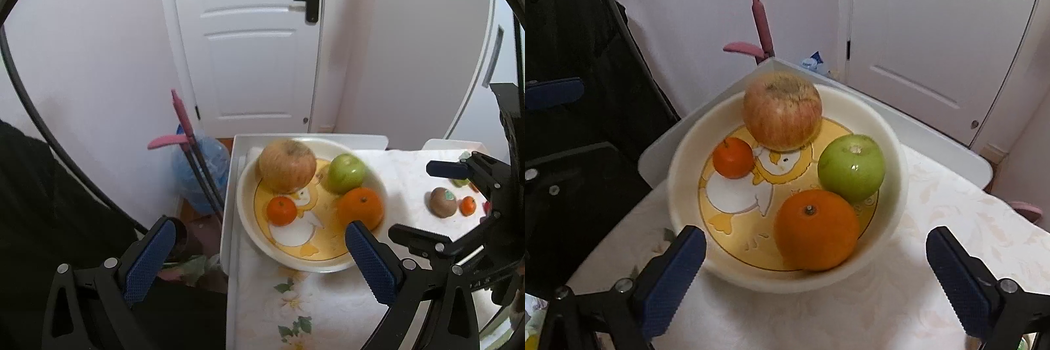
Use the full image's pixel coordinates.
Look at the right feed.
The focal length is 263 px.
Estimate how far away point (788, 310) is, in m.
0.167
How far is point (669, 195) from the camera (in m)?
0.187
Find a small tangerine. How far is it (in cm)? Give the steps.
Location: (731, 158)
Opposite edges: (719, 144), (748, 174)
Size in the image = sqrt((748 - 719)**2 + (174 - 144)**2) = 42 px
Physical size ~ 3.6 cm
Depth = focal length * physical size / size in the image = 263 * 3.6 / 42 = 22.5 cm
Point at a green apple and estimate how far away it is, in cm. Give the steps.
Location: (851, 168)
Opposite edges: (824, 149), (882, 183)
Size in the image = sqrt((882 - 824)**2 + (183 - 149)**2) = 67 px
Physical size ~ 5.0 cm
Depth = focal length * physical size / size in the image = 263 * 5.0 / 67 = 19.6 cm
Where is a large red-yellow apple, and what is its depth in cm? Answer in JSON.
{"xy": [782, 113], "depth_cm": 19.8}
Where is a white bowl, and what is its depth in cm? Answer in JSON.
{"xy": [892, 200], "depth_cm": 19.0}
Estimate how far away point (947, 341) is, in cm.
14.0
